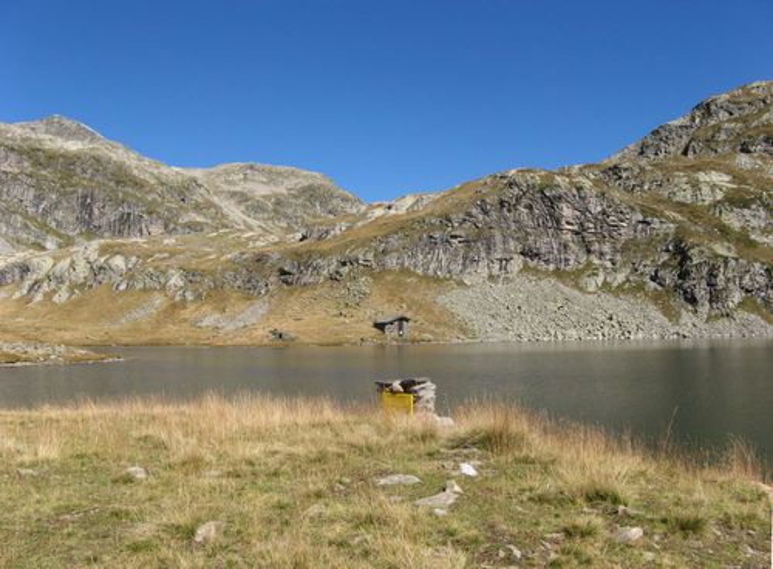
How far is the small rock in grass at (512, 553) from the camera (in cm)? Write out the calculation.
Opposite edges: (499, 550), (522, 554)
Physical span ≈ 38.2 cm
Apparent span = √((522 - 499)² + (554 - 550)²) = 23 px
Focal length ≈ 630 px
Distance = focal length · physical span / apparent span = 630 · 38.2 / 23 = 1046.3 cm
